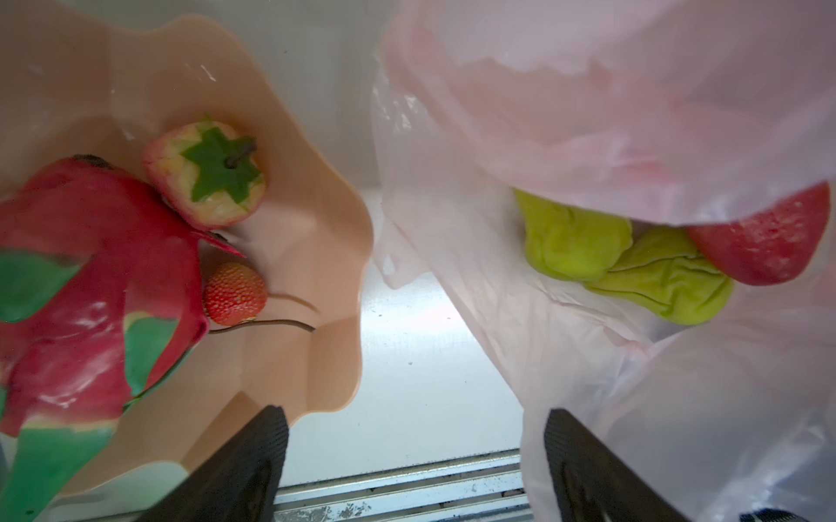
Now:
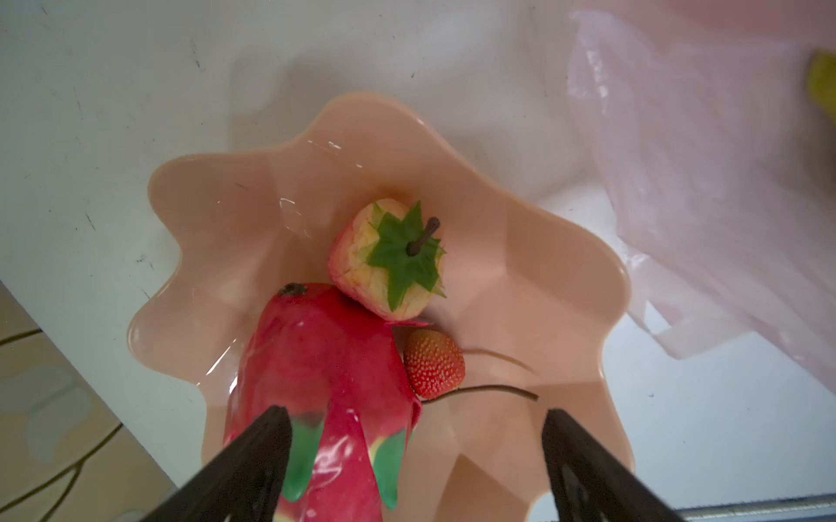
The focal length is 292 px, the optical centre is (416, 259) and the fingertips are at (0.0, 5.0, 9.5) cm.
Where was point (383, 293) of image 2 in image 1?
[189, 186]
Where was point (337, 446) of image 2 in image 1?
[87, 304]
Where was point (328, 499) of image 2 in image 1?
[58, 356]
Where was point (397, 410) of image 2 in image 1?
[173, 299]
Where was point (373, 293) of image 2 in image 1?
[180, 185]
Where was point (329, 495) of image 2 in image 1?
[60, 352]
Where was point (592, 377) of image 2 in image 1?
[351, 313]
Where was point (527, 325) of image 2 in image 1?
[322, 272]
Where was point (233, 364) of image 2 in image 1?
out of view
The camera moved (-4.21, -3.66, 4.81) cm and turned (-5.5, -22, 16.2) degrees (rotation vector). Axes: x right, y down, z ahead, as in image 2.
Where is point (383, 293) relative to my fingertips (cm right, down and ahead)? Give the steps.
In image 1: (189, 186)
Lens distortion: small, but non-square pixels can throw off triangulation
Depth by eye ≈ 12.0 cm
Right of the camera = (x - centre x) × depth / focal length = (383 - 416) × 12.0 / 292 = -1.4 cm
Down from the camera = (y - centre y) × depth / focal length = (293 - 259) × 12.0 / 292 = 1.4 cm
From the fingertips = (right, down, depth) - fingertips = (-1.4, 1.4, 12.0) - (0.0, 5.0, 9.5) = (-1.4, -3.6, 2.5) cm
Between the fingers? no
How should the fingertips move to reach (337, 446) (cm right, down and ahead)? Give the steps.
In image 1: (87, 304)
Lens distortion: small
Corrected for the turn = (87, 304) rotated by (5.5, 22, -16.2) degrees = (287, 321)
Shift in y = 321 - 446 = -125 px
Pixels from centre = 321 - 259 = 62 px
Depth = (focal length × move down - pixels from centre × move ahead) / shift = (292 × (-3.66) - 62 × 4.81) / (-125) = (-1068.72 - 298.22) / (-125) = -1366.94 / (-125) = 10.9 cm
Right of the camera ≈ -3.0 cm
Down from the camera ≈ 6.5 cm
From the fingertips = (right, down, depth) - fingertips = (-3.0, 6.5, 10.9) - (0.0, 5.0, 9.5) = (-3.0, 1.5, 1.4) cm
Between the fingers? no
